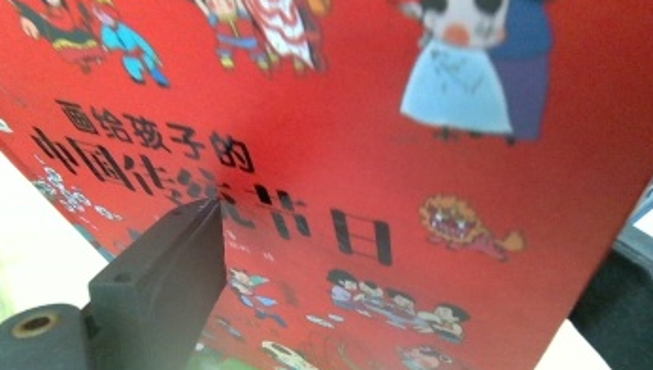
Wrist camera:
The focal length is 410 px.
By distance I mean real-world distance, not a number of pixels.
Question: What distance separates the point at (112,167) from the point at (329,138)? Answer in a sentence.
Answer: I get 81 mm.

Question: Is the point at (508,336) less than 170 mm out from the lens?
Answer: Yep.

Question: In this photo, does the point at (267,187) lie less than 40 mm from the point the shot was taken from?
Answer: Nope.

Question: Between the point at (606,12) and the point at (280,159), which is nearer the lens? Answer in a sentence.
Answer: That's the point at (606,12).

